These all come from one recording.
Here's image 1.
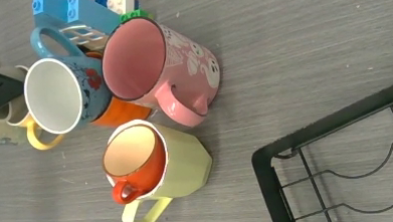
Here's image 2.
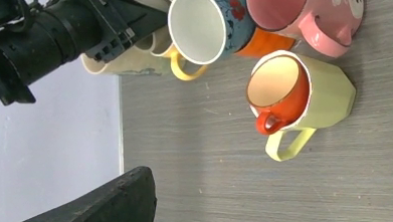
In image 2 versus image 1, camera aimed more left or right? left
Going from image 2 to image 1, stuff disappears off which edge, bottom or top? bottom
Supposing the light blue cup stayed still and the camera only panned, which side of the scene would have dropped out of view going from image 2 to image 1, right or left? left
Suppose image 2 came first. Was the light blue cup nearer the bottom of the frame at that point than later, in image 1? no
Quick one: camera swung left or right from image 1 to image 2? left
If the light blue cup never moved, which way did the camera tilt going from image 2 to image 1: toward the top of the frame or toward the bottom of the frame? toward the top of the frame
